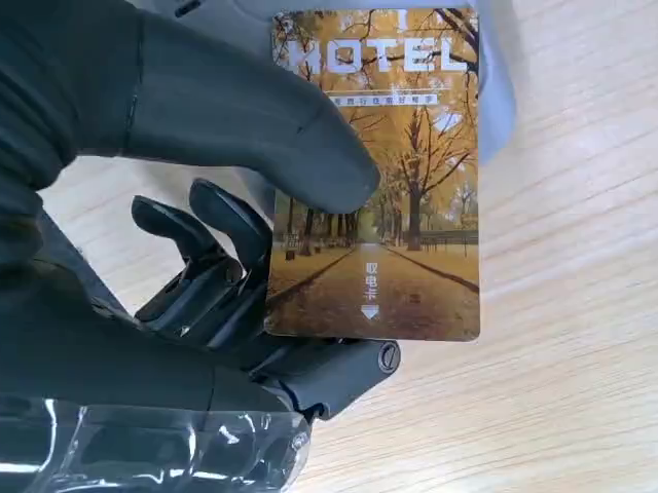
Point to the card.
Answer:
(381,206)

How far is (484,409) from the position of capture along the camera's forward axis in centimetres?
20.5

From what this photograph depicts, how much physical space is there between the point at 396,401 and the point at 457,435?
37mm

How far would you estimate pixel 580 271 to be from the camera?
0.169 meters

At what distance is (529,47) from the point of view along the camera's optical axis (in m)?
0.138

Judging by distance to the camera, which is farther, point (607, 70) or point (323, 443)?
point (323, 443)

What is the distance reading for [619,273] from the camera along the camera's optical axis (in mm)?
167

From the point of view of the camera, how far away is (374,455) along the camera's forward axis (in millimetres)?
227

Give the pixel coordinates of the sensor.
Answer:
(497, 82)

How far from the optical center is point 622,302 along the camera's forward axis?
172 millimetres

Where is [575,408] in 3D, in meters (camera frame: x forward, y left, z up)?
(0.198, -0.115, -0.075)

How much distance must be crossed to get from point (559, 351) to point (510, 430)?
2.00 inches

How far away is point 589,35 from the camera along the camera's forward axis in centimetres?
13.4

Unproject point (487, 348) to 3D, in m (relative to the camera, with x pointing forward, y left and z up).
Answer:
(0.190, -0.070, -0.045)

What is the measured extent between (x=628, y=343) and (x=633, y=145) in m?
0.086

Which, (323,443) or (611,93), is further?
(323,443)

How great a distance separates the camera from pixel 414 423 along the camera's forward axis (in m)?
0.214
